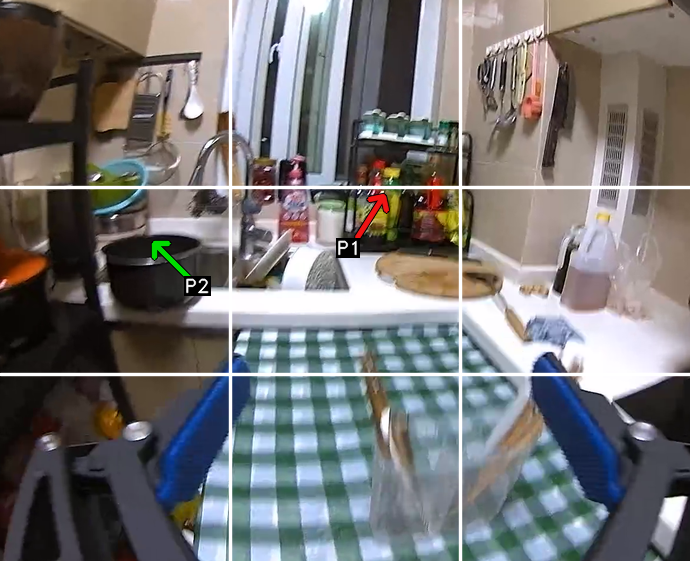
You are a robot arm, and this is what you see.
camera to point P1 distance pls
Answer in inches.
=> Approximately 44 inches.
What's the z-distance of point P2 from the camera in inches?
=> Approximately 30 inches.
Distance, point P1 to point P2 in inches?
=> Approximately 27 inches.
